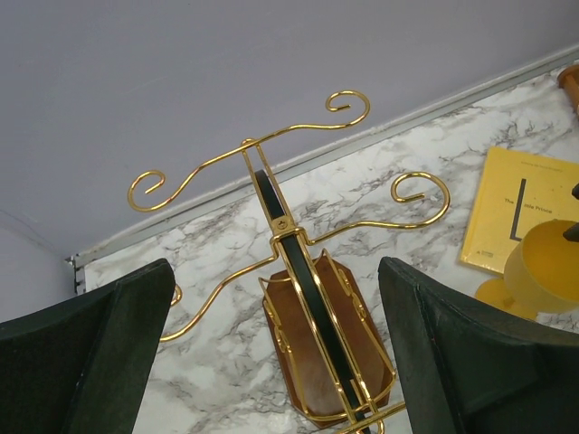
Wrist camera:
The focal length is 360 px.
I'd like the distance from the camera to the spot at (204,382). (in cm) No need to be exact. 49 centimeters
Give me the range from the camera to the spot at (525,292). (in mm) 345 millimeters
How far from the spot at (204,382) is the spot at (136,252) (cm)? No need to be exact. 26 centimeters
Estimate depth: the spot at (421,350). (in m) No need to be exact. 0.10 meters
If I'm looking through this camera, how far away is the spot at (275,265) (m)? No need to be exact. 0.56 meters
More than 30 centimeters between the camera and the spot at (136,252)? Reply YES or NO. YES
